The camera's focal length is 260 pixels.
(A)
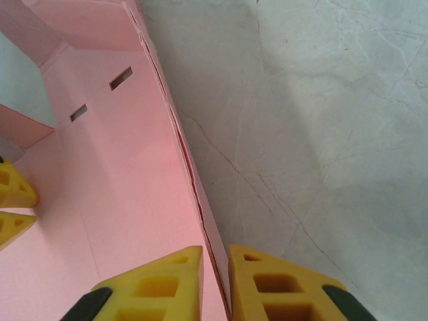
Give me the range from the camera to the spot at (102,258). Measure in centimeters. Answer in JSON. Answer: {"result_cm": 17}
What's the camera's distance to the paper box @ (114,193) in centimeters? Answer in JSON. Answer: {"result_cm": 16}
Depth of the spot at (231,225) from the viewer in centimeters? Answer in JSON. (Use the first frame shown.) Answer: {"result_cm": 13}
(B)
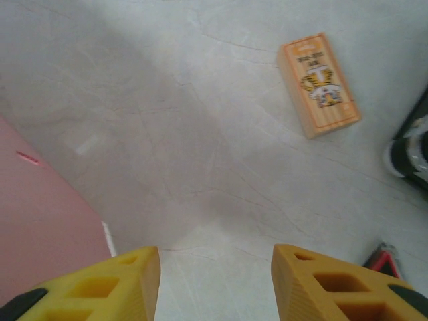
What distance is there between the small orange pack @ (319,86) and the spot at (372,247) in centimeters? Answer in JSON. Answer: {"result_cm": 10}
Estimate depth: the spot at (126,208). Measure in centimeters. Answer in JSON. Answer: {"result_cm": 16}
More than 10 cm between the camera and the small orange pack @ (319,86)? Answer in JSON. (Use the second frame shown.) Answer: {"result": true}
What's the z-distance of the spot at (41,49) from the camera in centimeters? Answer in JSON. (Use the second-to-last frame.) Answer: {"result_cm": 18}
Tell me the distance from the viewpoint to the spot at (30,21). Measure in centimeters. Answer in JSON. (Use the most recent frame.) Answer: {"result_cm": 18}
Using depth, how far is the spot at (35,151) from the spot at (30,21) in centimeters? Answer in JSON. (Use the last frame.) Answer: {"result_cm": 9}
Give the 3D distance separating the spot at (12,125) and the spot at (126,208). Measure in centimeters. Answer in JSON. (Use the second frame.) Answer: {"result_cm": 9}
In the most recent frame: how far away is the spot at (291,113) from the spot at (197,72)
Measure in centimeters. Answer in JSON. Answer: {"result_cm": 7}
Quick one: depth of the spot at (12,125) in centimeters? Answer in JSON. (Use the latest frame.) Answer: {"result_cm": 17}
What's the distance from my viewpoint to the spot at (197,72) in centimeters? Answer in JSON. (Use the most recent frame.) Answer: {"result_cm": 17}
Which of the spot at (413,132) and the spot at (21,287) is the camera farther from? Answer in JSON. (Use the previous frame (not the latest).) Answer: {"result": "spot at (21,287)"}
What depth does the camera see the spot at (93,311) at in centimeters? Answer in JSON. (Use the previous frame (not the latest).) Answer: {"result_cm": 6}
